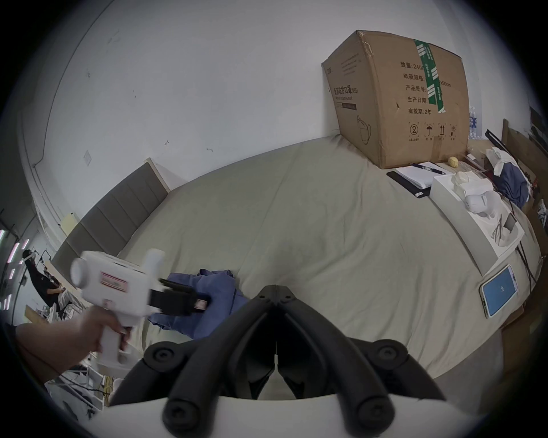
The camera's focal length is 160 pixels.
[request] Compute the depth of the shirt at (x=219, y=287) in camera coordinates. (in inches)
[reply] I'd say 11.5 inches.
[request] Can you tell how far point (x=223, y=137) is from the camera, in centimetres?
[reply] Point (x=223, y=137) sits about 103.0 centimetres away.
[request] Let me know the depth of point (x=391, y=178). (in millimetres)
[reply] 433 millimetres from the camera.
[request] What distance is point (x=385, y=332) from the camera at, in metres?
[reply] Its depth is about 0.170 metres.
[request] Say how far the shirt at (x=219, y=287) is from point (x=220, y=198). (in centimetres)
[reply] That's roughly 49.2 centimetres.
